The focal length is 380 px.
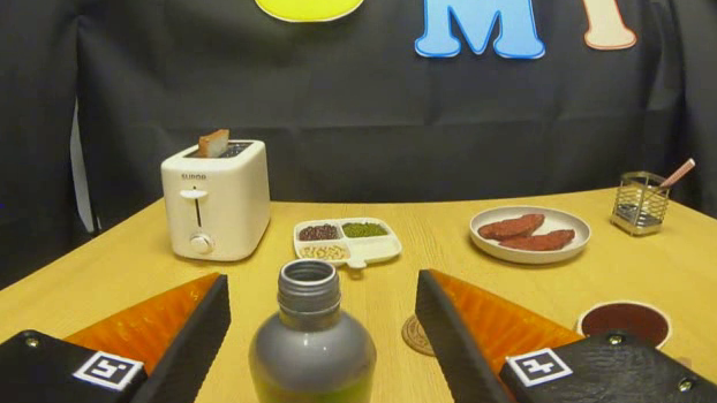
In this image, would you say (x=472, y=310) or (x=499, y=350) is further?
(x=472, y=310)

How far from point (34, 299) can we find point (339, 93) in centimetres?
69.1

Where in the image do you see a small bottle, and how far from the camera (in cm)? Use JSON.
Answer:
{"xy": [311, 373], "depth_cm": 14.2}

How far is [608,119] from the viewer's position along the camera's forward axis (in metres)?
0.80

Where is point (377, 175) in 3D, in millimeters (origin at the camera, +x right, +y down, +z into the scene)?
(41, -62, 800)

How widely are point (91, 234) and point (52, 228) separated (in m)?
0.14

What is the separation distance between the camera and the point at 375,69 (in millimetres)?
738

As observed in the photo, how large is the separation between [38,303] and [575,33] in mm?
1180

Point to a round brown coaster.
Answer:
[415,336]

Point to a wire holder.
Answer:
(640, 200)

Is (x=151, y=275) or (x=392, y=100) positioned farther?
(x=392, y=100)

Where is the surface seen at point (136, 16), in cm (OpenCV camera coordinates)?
(-50.7, -46.1, 65.0)

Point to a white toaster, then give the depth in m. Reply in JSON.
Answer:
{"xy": [216, 200], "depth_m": 0.432}

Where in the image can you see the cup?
(625, 322)

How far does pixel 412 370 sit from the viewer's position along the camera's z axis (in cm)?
30.5

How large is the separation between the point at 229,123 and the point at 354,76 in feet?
0.95

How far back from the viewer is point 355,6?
0.70 meters

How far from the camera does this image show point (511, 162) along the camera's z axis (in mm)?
817

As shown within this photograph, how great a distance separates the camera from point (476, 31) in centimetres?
73.0

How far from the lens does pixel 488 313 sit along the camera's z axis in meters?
0.12

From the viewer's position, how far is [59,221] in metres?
0.68

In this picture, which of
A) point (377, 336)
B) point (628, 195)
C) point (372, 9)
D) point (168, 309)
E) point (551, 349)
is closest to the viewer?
point (551, 349)
